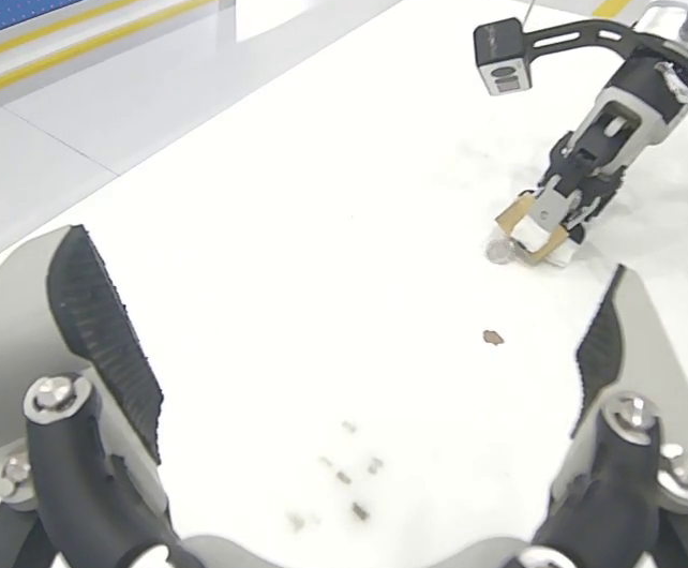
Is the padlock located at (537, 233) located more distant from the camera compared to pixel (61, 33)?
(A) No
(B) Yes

A

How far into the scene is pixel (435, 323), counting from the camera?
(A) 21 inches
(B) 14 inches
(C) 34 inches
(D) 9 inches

B

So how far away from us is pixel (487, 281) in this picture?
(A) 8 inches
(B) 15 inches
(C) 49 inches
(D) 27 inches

B

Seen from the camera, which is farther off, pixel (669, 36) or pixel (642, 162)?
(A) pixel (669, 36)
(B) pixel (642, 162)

B

